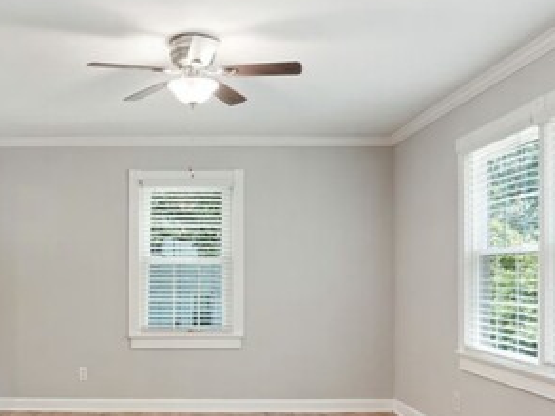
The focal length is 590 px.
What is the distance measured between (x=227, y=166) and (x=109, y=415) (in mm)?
2557

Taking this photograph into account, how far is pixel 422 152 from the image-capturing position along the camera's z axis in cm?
529

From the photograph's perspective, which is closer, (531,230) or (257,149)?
(531,230)

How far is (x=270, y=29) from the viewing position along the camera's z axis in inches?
129

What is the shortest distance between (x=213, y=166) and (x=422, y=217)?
6.21ft

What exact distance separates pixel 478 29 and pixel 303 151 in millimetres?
2443

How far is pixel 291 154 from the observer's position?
573 centimetres

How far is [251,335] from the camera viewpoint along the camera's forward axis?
5.47 meters

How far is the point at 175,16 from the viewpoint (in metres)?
3.03

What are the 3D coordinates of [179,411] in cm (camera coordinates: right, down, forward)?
(-91, 189, 524)

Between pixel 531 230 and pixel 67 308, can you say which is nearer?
pixel 531 230

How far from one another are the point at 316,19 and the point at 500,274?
2.11 metres

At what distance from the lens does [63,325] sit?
5176 mm

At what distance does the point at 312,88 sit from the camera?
4.32 meters

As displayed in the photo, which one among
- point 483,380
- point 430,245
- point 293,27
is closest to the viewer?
point 293,27

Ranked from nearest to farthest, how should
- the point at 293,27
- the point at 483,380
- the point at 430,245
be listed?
the point at 293,27
the point at 483,380
the point at 430,245

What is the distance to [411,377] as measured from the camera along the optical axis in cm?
528

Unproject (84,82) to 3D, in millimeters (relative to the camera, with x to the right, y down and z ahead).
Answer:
(-1298, -837, 3882)

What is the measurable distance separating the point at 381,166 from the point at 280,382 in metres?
2.25

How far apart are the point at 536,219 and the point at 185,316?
3.05 m

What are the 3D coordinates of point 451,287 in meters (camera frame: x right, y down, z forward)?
(1.27, 0.62, 4.67)

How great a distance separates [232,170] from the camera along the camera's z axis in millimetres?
5608

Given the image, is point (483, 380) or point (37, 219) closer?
point (483, 380)
